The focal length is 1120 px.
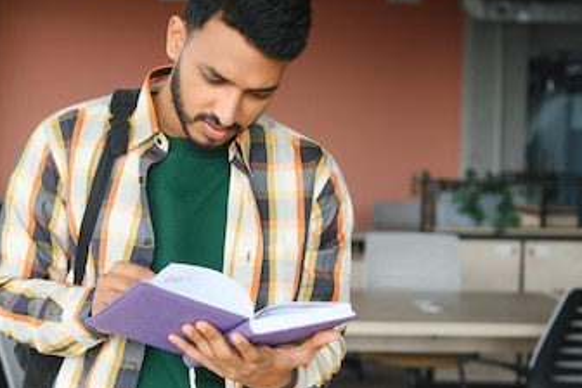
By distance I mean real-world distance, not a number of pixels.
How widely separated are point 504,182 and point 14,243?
6.13m

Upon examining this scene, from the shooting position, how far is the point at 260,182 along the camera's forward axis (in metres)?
1.69

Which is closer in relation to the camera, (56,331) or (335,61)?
(56,331)

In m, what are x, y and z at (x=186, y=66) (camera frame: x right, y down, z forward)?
(-0.15, -0.18, 1.60)

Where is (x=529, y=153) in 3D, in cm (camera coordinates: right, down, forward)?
(303, -51, 1462)

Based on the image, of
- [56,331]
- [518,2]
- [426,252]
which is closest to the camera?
[56,331]

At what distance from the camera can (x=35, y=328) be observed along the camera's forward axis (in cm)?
156

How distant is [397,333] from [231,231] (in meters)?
2.84

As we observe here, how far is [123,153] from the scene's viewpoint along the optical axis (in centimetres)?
164

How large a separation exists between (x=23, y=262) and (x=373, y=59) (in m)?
12.0

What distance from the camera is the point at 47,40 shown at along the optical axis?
12985 mm

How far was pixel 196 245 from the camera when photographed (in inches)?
64.8

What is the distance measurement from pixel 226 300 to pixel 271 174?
32 cm

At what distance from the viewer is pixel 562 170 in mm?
14662

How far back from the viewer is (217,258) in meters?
1.65

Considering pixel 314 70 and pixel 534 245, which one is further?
pixel 314 70

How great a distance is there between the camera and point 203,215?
1.66 meters

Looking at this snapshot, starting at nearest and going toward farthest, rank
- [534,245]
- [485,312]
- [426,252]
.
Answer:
[485,312] → [426,252] → [534,245]

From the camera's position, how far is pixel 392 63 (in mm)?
13446

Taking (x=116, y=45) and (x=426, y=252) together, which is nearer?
(x=426, y=252)

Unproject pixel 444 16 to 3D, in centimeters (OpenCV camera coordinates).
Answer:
(180, -210, 1354)

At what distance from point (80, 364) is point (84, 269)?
14 centimetres

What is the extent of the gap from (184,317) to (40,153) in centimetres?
38
